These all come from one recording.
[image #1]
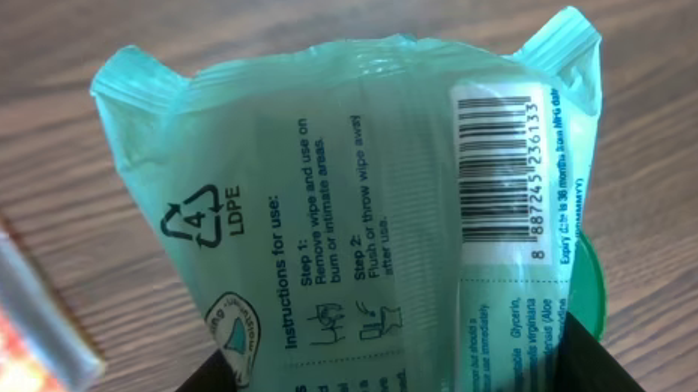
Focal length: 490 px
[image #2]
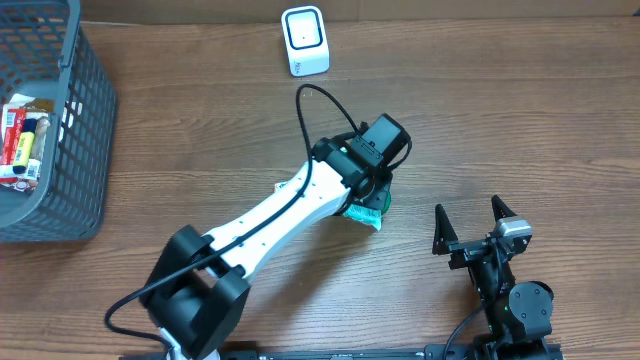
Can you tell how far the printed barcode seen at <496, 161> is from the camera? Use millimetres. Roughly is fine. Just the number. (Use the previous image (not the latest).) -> 75
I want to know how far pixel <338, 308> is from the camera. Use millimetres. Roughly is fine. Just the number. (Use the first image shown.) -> 75
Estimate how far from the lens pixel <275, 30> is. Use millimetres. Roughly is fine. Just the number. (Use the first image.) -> 179
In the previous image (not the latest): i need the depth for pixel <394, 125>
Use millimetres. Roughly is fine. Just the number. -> 75
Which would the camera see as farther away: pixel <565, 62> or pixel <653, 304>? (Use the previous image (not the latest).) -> pixel <653, 304>
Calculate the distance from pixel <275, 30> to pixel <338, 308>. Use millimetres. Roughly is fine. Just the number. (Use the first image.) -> 132
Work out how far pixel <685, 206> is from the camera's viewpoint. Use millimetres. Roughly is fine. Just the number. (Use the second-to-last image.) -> 197
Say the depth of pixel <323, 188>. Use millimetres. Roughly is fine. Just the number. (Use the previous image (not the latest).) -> 74
